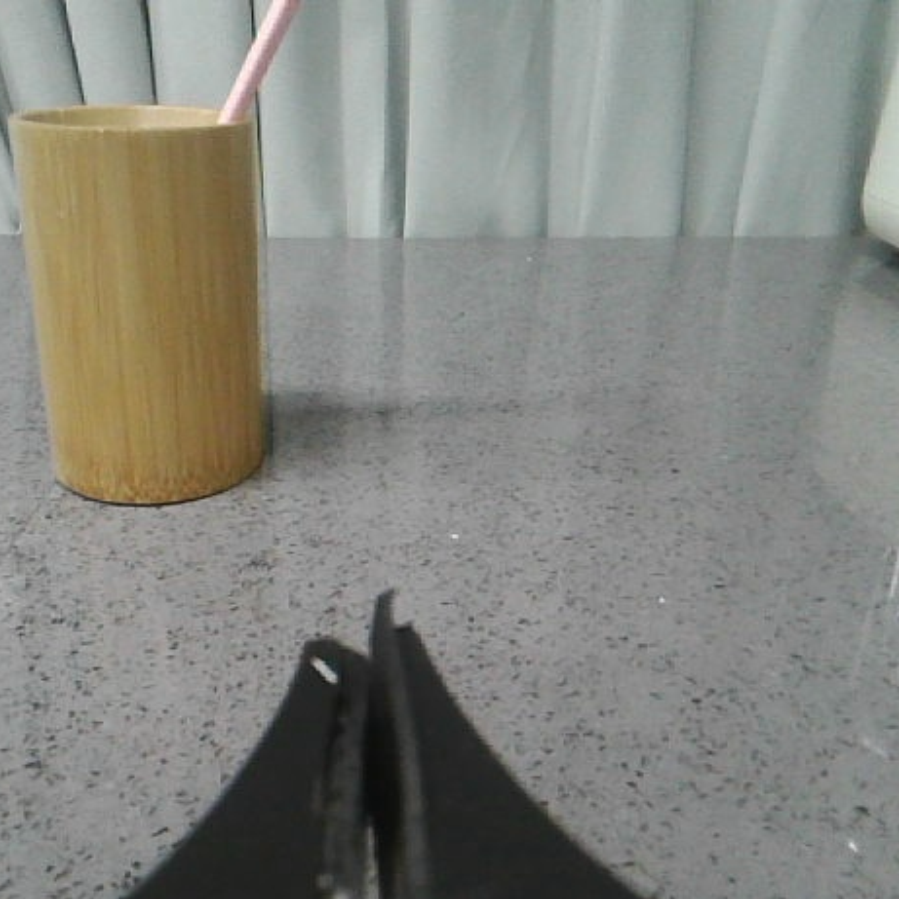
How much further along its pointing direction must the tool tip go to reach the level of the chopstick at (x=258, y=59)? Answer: 251 mm along the approach axis.
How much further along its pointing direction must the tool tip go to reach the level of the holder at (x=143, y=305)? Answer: 213 mm along the approach axis.
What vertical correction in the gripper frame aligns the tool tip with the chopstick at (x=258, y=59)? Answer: Move 79 mm up.
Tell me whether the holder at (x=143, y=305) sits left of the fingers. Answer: Yes
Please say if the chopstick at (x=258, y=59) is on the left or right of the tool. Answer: From what I can see, left.
